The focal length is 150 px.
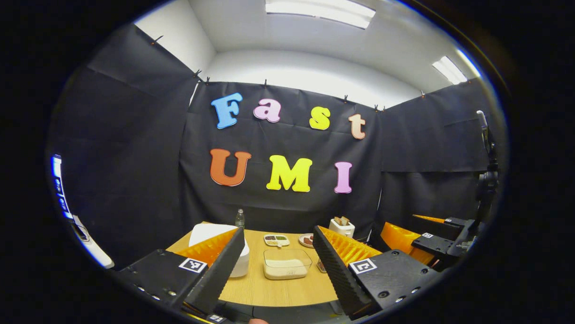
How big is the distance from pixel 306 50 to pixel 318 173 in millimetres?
1760

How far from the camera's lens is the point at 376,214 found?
3.521 ft

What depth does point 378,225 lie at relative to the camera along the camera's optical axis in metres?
0.973

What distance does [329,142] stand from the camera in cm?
117.3

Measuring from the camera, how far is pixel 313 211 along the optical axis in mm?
1104

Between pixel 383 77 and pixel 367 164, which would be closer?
pixel 367 164

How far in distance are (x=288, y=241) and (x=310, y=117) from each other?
1.043 metres

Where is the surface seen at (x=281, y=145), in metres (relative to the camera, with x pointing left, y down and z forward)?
(0.048, -0.143, 1.126)

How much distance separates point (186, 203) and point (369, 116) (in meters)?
1.768

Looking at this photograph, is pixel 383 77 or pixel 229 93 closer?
pixel 229 93

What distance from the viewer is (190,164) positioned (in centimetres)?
95.8

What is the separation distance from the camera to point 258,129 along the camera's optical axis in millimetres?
1109

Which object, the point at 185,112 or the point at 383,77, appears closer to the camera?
the point at 185,112

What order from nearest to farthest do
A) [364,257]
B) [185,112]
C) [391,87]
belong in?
[364,257]
[185,112]
[391,87]

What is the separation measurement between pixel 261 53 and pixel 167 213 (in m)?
2.020

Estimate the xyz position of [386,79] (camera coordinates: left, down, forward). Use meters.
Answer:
(-1.429, -1.341, 1.505)

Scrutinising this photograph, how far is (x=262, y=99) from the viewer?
3.703ft

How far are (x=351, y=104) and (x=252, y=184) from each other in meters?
1.181

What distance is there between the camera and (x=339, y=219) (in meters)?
0.854

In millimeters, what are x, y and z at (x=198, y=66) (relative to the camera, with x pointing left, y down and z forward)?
(901, -1113, 1037)

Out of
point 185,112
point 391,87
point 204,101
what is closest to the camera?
point 185,112

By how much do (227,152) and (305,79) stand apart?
43.39 inches

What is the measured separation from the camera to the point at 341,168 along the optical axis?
1.158m
